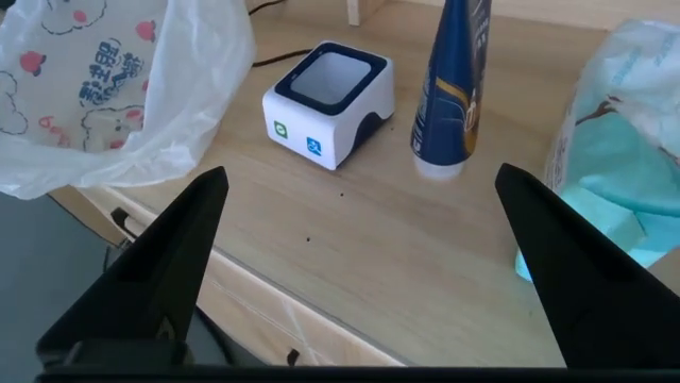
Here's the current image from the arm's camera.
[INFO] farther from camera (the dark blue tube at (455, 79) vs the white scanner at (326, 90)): the white scanner
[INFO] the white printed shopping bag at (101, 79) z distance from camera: 46.2 centimetres
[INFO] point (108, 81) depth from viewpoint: 46.6 centimetres
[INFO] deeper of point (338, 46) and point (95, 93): point (95, 93)
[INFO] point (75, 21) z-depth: 44.3 centimetres
